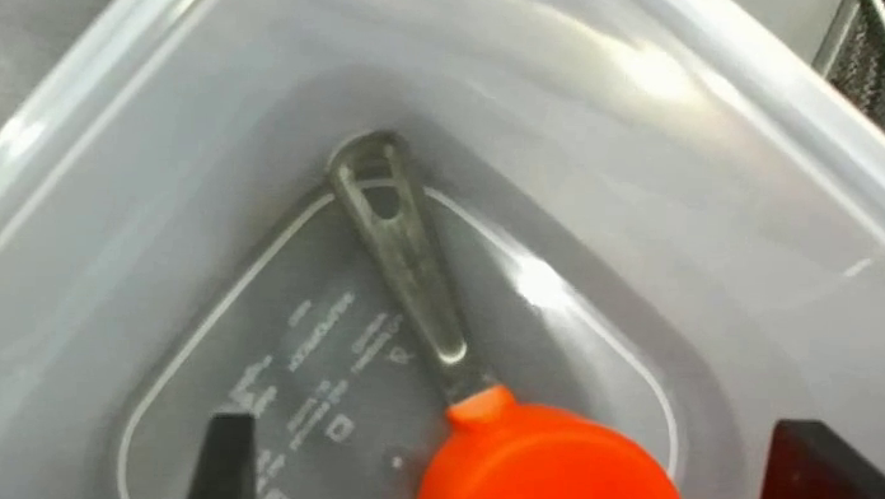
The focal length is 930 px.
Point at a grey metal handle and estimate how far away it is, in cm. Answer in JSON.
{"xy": [371, 180], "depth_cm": 21.5}
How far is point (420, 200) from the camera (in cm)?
21.6
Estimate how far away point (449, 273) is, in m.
0.22
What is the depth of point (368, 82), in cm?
21.3
